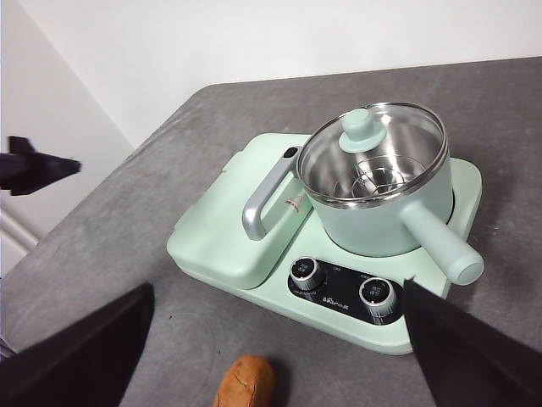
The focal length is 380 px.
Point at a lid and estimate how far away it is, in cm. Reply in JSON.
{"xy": [371, 156], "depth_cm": 39.3}
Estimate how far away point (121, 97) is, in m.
1.423
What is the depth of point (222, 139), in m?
0.857
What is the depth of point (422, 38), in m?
0.715
